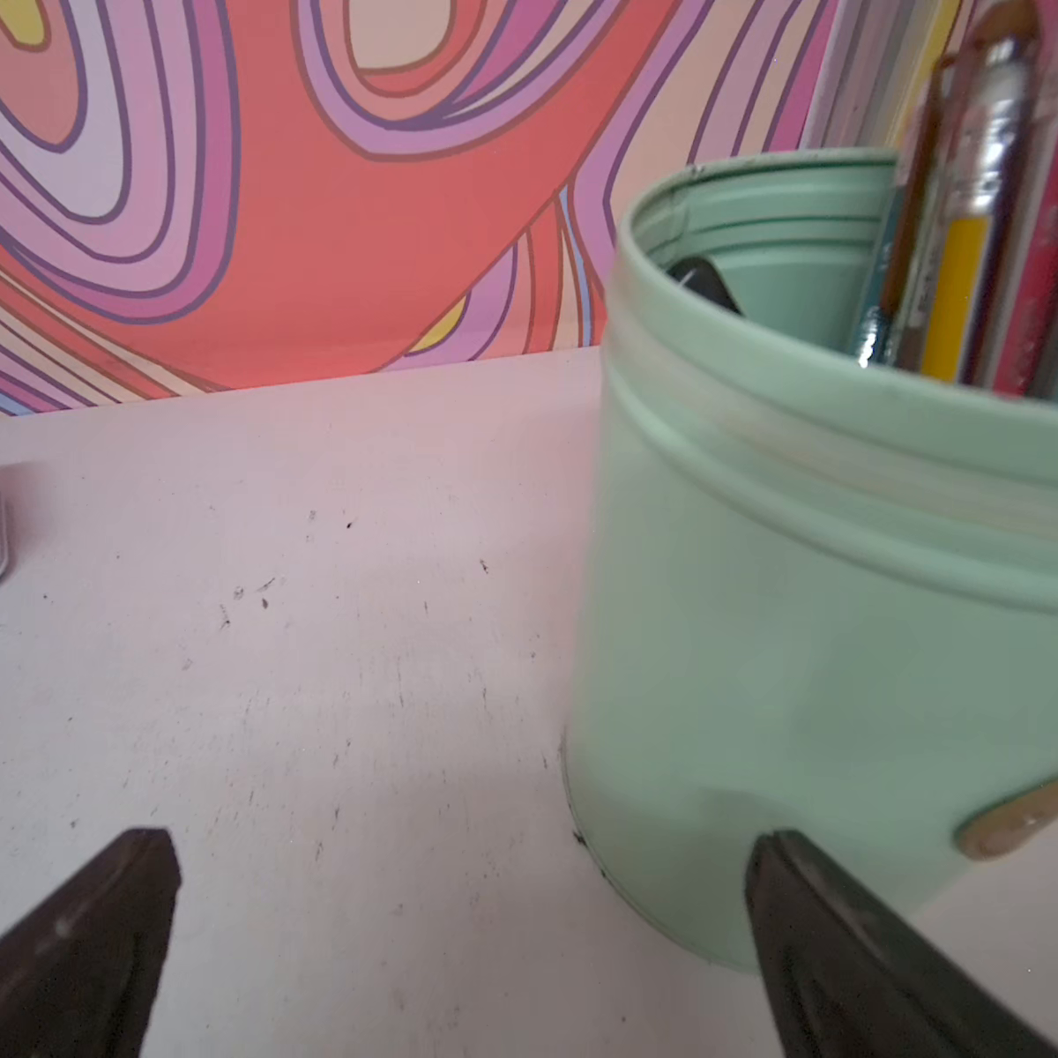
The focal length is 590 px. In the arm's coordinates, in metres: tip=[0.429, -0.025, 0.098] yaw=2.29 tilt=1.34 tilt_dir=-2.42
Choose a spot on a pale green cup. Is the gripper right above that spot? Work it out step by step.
Pale green cup: pixel (920, 585)
Where the gripper would land: (486, 1024)
Offset right in the picture ≈ 0.055 m
Offset up in the picture ≈ 0.010 m
Picture right, in the arm's axes = (cos(yaw), sin(yaw)) = (cos(2.29), sin(2.29)) = (-0.659, 0.752)
Picture up, in the arm's axes = (-sin(yaw), cos(yaw)) = (-0.752, -0.659)
Move = offset right × picture right + offset up × picture up = 0.055 × (-0.659, 0.752) + 0.010 × (-0.752, -0.659) = (-0.044, 0.035) m
Goal = tip + move = (0.429, -0.025) + (-0.044, 0.035) = (0.385, 0.010) m
Length of the move = √((-0.044)² + 0.035²) = 0.056 m
Lined up (within 0.02 m)? 0.056 ≥ 0.02, so no
